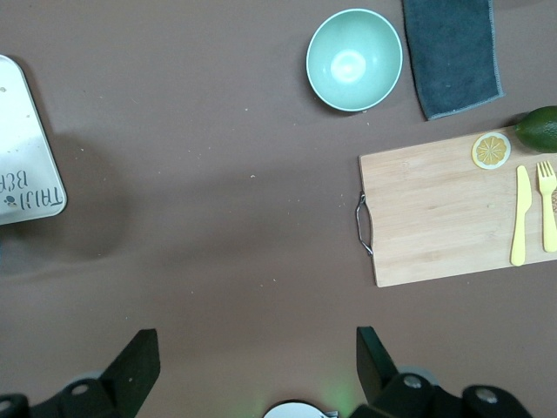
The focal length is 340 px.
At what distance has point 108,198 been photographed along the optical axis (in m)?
0.590

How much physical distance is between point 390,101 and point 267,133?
0.660 ft

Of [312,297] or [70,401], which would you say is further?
[312,297]

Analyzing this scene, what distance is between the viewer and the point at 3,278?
0.636 m

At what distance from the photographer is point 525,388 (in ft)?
2.129

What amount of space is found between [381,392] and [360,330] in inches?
1.44

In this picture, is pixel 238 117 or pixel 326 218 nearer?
pixel 238 117

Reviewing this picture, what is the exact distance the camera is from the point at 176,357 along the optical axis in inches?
26.31

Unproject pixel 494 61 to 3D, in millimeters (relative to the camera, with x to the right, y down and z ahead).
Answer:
(325, -226, 506)

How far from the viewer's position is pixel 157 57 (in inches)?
20.80

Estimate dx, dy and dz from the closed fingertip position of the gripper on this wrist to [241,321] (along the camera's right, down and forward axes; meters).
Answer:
(-0.063, 0.153, 0.477)

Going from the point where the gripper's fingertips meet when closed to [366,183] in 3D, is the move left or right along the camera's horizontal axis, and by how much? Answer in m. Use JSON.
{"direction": "right", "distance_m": 0.152}

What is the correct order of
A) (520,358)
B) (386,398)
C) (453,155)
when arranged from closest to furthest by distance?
1. (386,398)
2. (453,155)
3. (520,358)

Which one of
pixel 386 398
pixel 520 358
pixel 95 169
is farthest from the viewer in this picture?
pixel 520 358

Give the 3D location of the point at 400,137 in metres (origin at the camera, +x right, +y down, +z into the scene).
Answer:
(0.194, -0.118, 0.543)

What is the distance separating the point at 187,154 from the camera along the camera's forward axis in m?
0.565

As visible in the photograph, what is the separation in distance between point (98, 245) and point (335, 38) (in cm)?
53.2

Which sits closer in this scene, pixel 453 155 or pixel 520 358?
pixel 453 155

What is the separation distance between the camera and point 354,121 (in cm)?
54.1

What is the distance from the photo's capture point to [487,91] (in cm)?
51.7

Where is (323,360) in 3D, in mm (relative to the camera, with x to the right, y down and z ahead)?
(84, 294, 656)

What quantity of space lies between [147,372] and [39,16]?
2.044 feet

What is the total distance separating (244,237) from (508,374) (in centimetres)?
57.2

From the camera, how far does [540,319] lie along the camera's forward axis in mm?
610

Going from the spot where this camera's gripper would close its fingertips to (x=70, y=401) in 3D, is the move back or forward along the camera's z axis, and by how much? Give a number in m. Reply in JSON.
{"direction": "back", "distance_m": 0.066}

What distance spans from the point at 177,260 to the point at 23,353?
1.297 feet

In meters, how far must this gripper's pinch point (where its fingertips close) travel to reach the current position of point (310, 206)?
0.424
